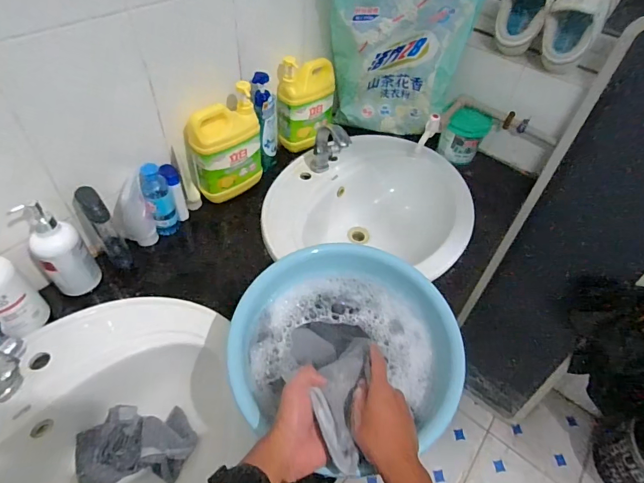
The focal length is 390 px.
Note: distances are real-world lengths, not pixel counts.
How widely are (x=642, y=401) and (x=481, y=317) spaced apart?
0.481 meters

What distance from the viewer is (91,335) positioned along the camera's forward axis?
2.245 feet

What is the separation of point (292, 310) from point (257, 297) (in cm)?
7.0

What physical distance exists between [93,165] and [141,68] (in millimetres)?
183

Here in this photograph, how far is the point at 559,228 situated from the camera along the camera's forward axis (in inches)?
45.31

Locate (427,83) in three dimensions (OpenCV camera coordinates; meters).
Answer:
(0.275, -0.410, 0.977)

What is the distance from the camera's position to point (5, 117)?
0.551 metres

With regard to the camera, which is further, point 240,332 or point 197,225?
point 197,225

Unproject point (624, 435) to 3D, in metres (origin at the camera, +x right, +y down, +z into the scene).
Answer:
(0.866, 0.549, 1.127)

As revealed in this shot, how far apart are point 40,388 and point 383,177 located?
0.789 meters

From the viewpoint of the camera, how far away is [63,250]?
2.182 ft

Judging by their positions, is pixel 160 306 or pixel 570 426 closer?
pixel 160 306

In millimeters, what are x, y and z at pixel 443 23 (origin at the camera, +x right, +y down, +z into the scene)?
(294, -526, 895)

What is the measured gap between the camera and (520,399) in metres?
1.328

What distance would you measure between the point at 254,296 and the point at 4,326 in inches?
14.61

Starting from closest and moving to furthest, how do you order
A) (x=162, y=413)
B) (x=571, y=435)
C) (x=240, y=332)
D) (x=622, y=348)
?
(x=240, y=332) → (x=162, y=413) → (x=622, y=348) → (x=571, y=435)

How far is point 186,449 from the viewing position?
0.661 m

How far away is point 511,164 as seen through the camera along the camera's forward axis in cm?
104.0

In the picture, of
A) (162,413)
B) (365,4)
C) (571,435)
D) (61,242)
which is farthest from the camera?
(571,435)

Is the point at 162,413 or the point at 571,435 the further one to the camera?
the point at 571,435

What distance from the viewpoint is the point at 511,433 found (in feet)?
4.491

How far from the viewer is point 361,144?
986 mm

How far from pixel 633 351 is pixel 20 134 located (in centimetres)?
138.5
